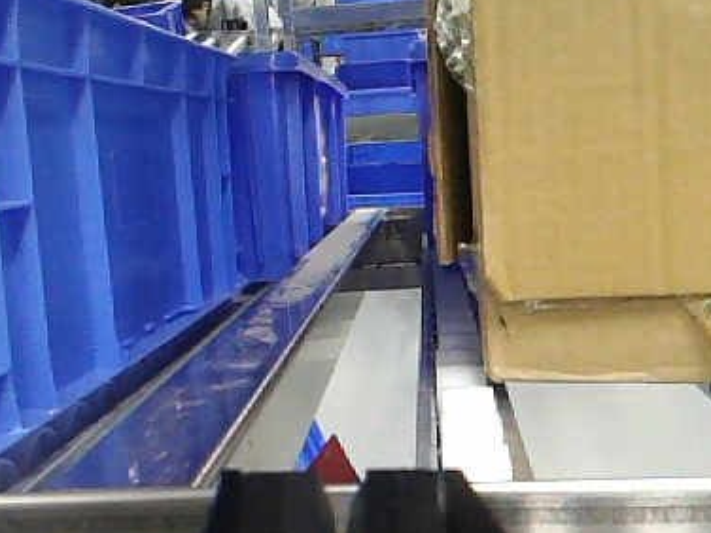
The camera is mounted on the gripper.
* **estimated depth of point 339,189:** 105.2 cm
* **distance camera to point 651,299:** 37.2 cm
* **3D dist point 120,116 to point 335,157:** 58.1 cm
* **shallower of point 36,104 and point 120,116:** point 36,104
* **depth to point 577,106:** 35.8 cm
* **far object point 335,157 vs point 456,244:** point 335,157
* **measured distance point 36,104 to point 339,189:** 70.6 cm
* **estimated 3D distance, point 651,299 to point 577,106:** 8.2 cm
